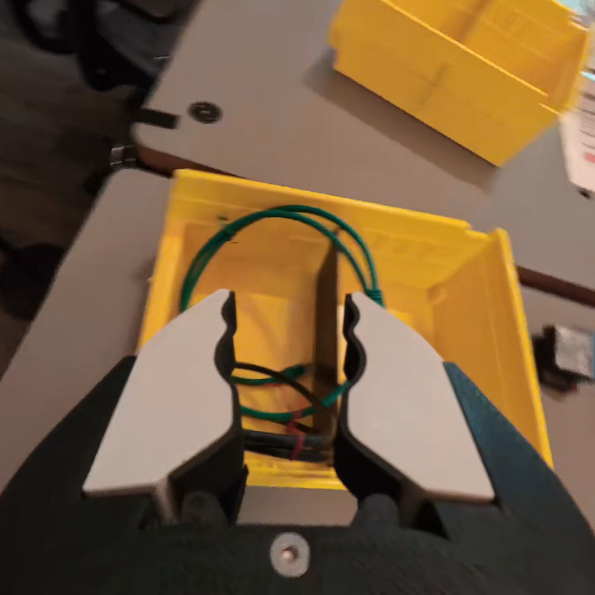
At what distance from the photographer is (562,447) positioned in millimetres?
354

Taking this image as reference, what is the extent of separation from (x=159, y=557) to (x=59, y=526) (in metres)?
0.020

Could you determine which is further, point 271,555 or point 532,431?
point 532,431

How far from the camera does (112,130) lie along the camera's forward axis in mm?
1264

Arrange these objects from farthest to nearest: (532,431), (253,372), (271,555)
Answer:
1. (253,372)
2. (532,431)
3. (271,555)

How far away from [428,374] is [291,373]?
23.9 centimetres

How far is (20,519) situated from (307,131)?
0.461 m

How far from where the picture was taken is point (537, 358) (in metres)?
0.386

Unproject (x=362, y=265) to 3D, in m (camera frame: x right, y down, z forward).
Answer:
(0.065, -0.032, 0.353)

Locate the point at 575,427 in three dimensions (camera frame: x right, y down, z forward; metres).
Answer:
(0.294, 0.138, 0.367)

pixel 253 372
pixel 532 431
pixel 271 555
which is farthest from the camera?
pixel 253 372

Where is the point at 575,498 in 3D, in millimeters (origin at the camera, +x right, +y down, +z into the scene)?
(271, 197, 336)

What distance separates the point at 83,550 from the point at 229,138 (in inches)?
16.76

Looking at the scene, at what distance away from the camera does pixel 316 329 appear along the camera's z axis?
346 mm

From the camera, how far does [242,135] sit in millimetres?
417

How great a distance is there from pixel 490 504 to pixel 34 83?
1751 mm

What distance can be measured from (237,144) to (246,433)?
32.0 centimetres

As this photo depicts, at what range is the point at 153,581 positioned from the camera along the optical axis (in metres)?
0.045

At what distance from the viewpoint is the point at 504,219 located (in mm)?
458

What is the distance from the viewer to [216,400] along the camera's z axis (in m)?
0.079

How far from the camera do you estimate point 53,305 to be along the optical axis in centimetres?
30.5
